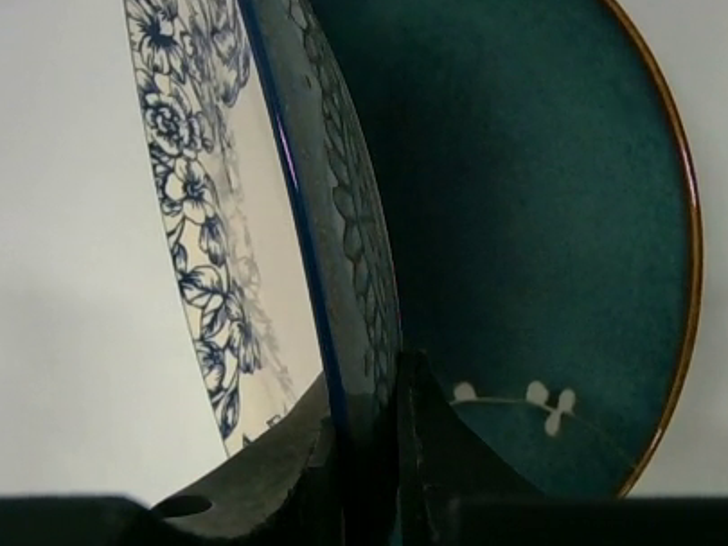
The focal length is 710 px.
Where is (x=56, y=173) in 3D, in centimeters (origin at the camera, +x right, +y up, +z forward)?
(-20.5, 6.7, 48.7)

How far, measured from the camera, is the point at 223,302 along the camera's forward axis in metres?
0.217

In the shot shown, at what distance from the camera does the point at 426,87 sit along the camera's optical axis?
238 mm

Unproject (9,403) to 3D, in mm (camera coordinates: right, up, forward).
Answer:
(-272, -101, 560)

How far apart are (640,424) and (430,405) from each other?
4.67 inches

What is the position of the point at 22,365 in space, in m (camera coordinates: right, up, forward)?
(-0.253, -0.069, 0.540)

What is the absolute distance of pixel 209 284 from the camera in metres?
0.224

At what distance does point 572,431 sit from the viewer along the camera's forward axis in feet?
0.688

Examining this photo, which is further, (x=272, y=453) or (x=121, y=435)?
(x=121, y=435)

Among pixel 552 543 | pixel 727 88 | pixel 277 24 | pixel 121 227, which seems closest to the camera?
pixel 552 543

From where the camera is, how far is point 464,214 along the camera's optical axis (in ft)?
0.763

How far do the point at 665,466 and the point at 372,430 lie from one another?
14.1 cm

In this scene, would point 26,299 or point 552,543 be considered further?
point 26,299

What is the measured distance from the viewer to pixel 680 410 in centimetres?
20.8

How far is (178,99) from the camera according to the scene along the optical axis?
8.31 inches

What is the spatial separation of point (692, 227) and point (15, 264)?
49.0cm

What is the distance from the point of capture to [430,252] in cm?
24.2

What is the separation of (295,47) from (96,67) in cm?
37.6

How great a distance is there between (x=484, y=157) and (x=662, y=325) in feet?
0.247

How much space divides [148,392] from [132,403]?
2.1 centimetres

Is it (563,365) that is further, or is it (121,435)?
(121,435)

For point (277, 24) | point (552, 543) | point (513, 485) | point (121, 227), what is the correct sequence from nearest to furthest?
point (552, 543) → point (513, 485) → point (277, 24) → point (121, 227)

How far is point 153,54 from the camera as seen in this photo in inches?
8.32
